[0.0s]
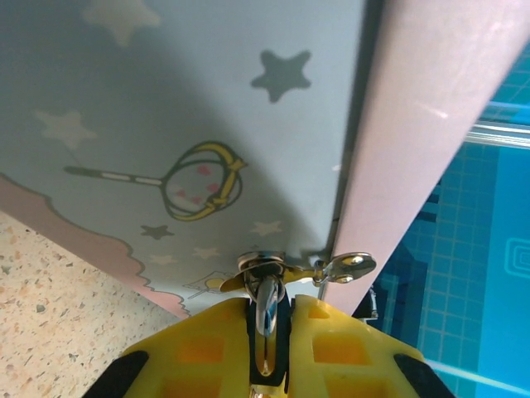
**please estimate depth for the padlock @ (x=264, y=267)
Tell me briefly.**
0.083 meters from the camera.

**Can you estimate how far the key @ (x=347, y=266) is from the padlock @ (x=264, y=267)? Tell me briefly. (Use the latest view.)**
Roughly 0.022 meters.

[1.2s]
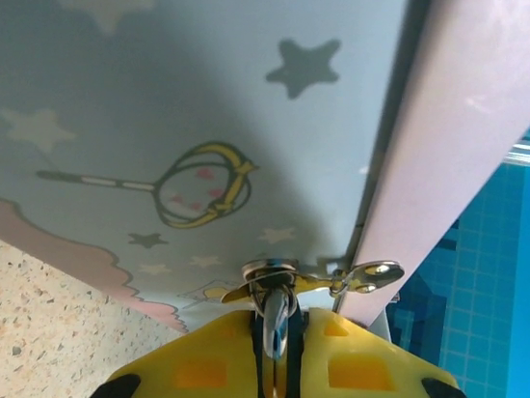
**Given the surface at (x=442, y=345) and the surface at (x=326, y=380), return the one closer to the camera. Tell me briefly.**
The surface at (x=326, y=380) is in front.

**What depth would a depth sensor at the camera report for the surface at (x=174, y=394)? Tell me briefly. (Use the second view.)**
About 0.058 meters from the camera.

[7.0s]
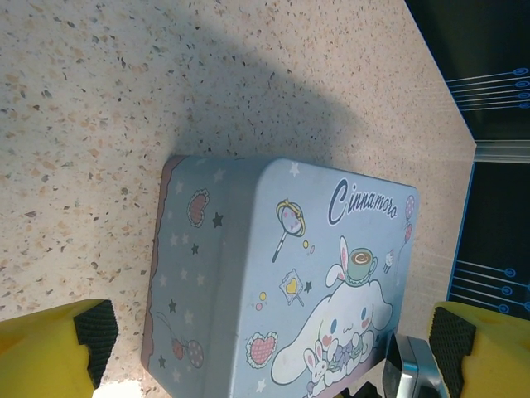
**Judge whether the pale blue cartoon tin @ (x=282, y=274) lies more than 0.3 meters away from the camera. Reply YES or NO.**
NO

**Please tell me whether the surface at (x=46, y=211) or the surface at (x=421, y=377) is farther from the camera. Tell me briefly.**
The farther one is the surface at (x=421, y=377).

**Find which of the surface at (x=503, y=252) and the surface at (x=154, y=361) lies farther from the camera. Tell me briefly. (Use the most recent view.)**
I'd go with the surface at (x=503, y=252).

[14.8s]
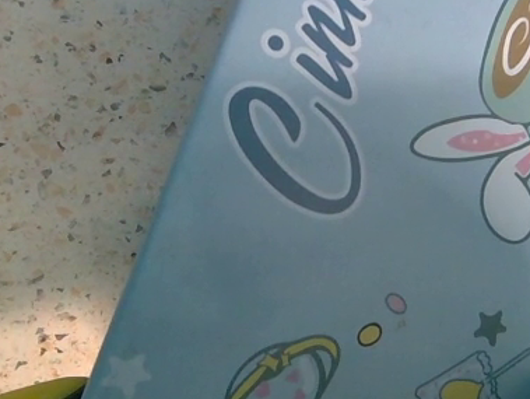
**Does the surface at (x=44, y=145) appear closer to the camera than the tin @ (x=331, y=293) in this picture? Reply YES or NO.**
NO

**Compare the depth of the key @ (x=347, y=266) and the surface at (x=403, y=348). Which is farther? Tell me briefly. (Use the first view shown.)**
The key @ (x=347, y=266), by depth.

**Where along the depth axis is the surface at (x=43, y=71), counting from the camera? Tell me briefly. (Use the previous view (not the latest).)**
Close to 0.129 meters.

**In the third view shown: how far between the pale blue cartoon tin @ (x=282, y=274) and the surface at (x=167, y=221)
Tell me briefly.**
roughly 0.068 meters

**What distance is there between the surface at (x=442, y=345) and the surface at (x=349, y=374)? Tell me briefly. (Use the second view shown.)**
Approximately 0.704 meters.

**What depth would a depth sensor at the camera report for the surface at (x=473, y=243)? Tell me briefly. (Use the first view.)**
0.671 meters from the camera.

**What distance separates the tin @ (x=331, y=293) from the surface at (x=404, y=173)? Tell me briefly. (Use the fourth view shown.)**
~0.021 meters

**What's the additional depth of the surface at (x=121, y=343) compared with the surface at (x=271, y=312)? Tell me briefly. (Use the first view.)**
Around 0.098 meters, I think.

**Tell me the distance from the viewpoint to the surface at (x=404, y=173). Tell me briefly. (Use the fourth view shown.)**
That's 0.081 meters.

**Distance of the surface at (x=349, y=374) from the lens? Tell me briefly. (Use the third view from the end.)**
About 0.068 meters.

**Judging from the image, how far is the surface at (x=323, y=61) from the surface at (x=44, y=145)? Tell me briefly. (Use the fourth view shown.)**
About 0.093 meters.

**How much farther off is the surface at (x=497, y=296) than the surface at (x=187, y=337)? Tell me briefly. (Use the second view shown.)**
0.592 meters.

